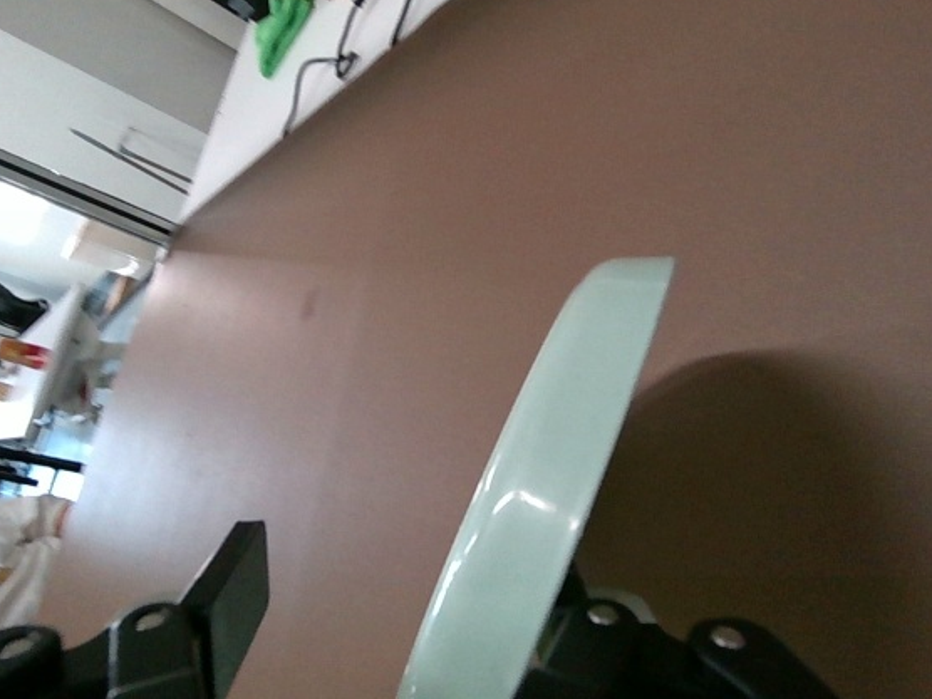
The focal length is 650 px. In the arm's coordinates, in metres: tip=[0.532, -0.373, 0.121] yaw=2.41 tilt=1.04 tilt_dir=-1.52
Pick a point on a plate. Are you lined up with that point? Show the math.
Plate: pixel (564, 431)
Spot straight below the gripper: (677, 592)
Gap right in the picture ≈ 0.057 m (measured in the arm's xy plane; from this camera angle, the point appears left of the landing spot)
Gap up in the picture ≈ 0.014 m
Picture right, in the arm's axes = (cos(yaw), sin(yaw)) = (cos(2.41), sin(2.41)) = (-0.744, 0.668)
Picture up, in the arm's axes = (-sin(yaw), cos(yaw)) = (-0.668, -0.744)
Move = gap right · picture right + gap up · picture up = 0.057 · (-0.744, 0.668) + 0.014 · (-0.668, -0.744) = (-0.052, 0.028) m
Goal = tip + move = (0.532, -0.373) + (-0.052, 0.028) = (0.480, -0.345) m
Length of the move = √((-0.052)² + 0.028²) = 0.059 m
Lined up (within 0.02 m)? 0.059 ≥ 0.02, so no
